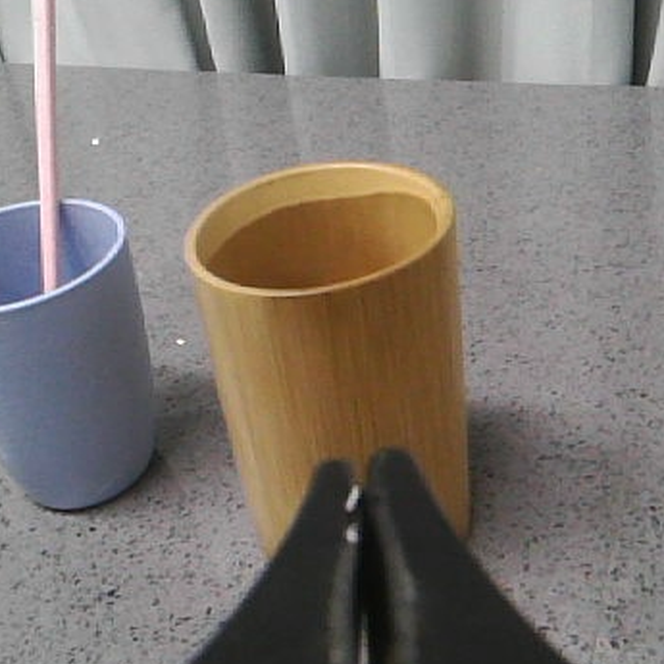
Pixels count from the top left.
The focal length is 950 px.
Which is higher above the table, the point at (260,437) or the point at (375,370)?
point at (375,370)

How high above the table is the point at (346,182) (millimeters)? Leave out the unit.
123

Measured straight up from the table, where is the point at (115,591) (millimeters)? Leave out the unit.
0

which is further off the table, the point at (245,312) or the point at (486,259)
point at (245,312)

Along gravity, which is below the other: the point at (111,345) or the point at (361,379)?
point at (111,345)

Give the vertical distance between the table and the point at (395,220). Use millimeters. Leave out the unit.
112

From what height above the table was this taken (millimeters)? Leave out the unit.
266

